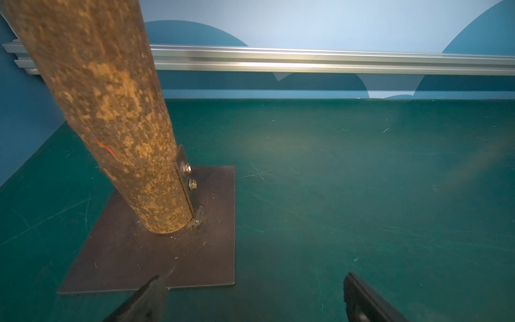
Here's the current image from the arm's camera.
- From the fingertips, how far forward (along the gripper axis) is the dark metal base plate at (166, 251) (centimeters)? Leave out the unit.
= 5.2
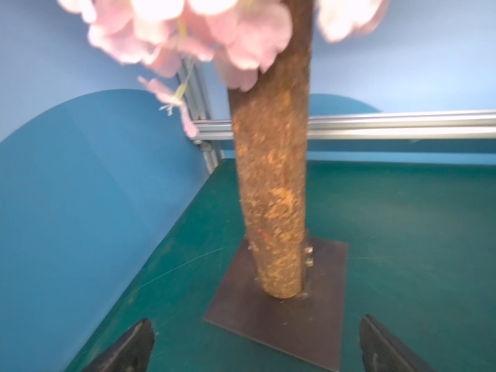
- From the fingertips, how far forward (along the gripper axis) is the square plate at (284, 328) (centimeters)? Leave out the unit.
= 6.6
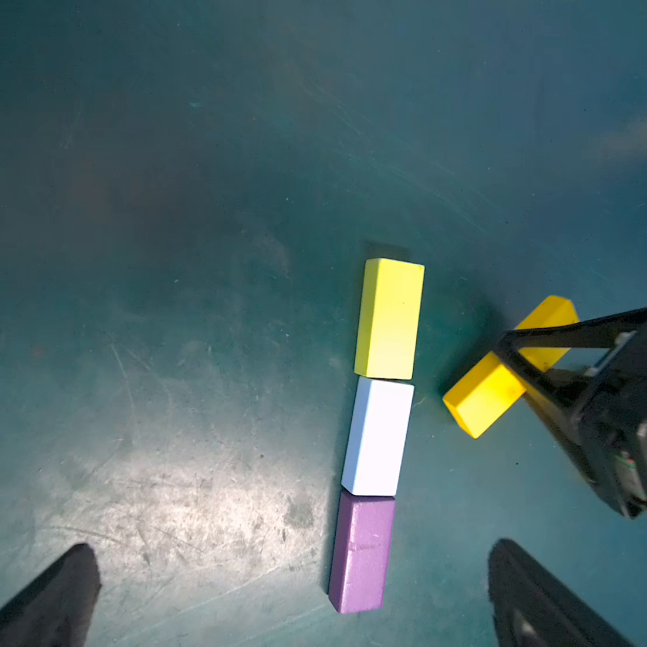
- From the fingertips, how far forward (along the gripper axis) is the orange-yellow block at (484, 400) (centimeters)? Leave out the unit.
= 11.6
